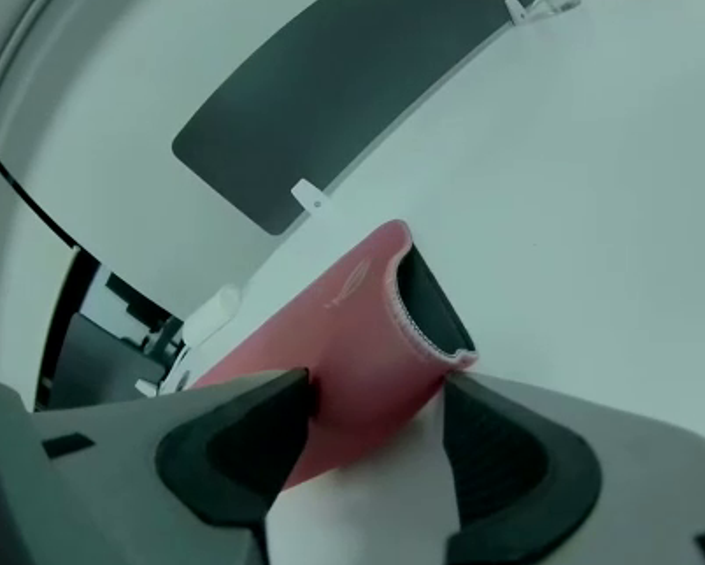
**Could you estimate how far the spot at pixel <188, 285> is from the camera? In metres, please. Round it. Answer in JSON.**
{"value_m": 0.74}

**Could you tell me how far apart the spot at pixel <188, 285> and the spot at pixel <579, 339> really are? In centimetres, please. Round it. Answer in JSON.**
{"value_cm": 88}

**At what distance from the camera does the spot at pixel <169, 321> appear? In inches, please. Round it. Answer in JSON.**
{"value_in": 55}

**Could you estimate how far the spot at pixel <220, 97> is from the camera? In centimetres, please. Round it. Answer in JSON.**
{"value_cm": 32}

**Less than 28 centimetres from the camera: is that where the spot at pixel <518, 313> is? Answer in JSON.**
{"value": true}

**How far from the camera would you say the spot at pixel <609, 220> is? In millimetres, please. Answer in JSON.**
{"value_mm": 95}

